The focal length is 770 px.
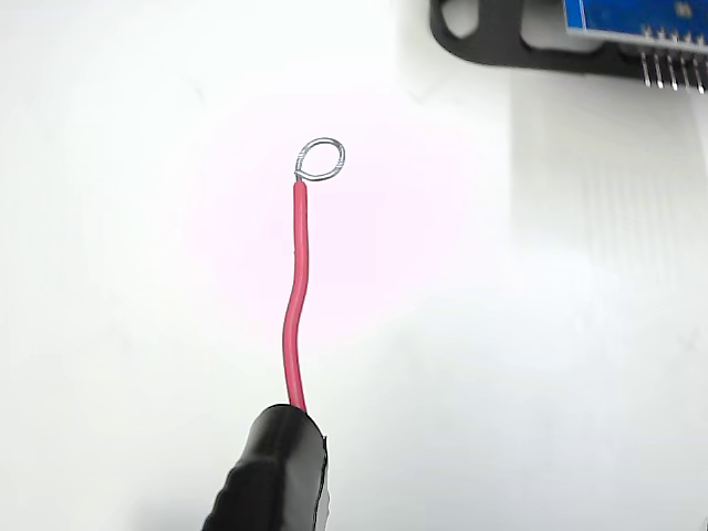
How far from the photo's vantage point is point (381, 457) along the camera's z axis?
26.4 cm

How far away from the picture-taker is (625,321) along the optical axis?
28.2 cm

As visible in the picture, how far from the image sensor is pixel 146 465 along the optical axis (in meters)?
0.268

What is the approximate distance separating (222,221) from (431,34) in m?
0.143

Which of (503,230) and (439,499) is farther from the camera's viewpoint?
(503,230)

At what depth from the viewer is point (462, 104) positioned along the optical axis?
342mm

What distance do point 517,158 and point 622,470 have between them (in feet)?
0.469

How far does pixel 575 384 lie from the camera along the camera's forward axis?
27.2 cm

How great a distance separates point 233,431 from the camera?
0.896ft

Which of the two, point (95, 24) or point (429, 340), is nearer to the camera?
point (429, 340)

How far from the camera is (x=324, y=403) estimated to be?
0.907 ft

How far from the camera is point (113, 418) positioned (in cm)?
27.9

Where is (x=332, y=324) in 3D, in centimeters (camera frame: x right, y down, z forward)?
(-1.6, 2.1, 29.2)

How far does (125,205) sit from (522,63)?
195 mm

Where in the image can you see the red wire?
(295,300)

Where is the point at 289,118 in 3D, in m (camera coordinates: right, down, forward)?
(-0.039, -0.069, 0.346)

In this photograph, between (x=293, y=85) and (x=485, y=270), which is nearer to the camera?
(x=485, y=270)

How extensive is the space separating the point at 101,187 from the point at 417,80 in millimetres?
158
